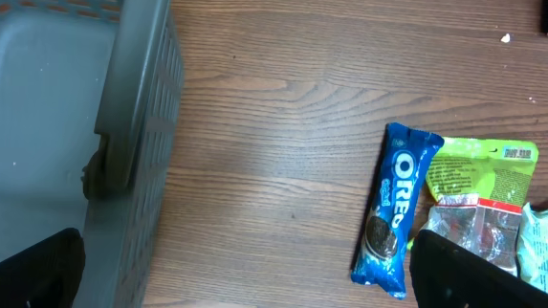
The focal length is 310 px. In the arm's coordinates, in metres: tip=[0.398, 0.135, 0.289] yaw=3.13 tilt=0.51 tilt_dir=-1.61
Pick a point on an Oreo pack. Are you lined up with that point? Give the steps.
Oreo pack: pixel (412, 144)
Where the gripper would land: (237, 175)
Error right in the image ≈ 0.206 m
Error up in the image ≈ 0.041 m
Image right, in the arm's axes = (cos(yaw), sin(yaw)) = (cos(3.13), sin(3.13)) = (-1.000, 0.012)
Image up, in the arm's axes = (-sin(yaw), cos(yaw)) = (-0.012, -1.000)
Move = error right * image right + error up * image up = 0.206 * (-1.000, 0.012) + 0.041 * (-0.012, -1.000) = (-0.206, -0.039) m
Target = tip + move = (0.398, 0.135) + (-0.206, -0.039) = (0.192, 0.096) m
Distance to move = sqrt((-0.206)^2 + (-0.039)^2) = 0.210 m
Lined up (within 0.02 m)? 0.210 >= 0.02, so no
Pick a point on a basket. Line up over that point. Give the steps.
Basket: pixel (60, 60)
Where the gripper would land: (237, 175)
Error right in the image ≈ -0.222 m
Error up in the image ≈ 0.140 m
Image right, in the arm's axes = (cos(yaw), sin(yaw)) = (cos(3.13), sin(3.13)) = (-1.000, 0.012)
Image up, in the arm's axes = (-sin(yaw), cos(yaw)) = (-0.012, -1.000)
Move = error right * image right + error up * image up = -0.222 * (-1.000, 0.012) + 0.140 * (-0.012, -1.000) = (0.220, -0.143) m
Target = tip + move = (0.398, 0.135) + (0.220, -0.143) = (0.618, -0.008) m
Distance to move = sqrt(0.220^2 + (-0.143)^2) = 0.262 m
Lined up before the move (within 0.02 m)? 0.262 >= 0.02, so no
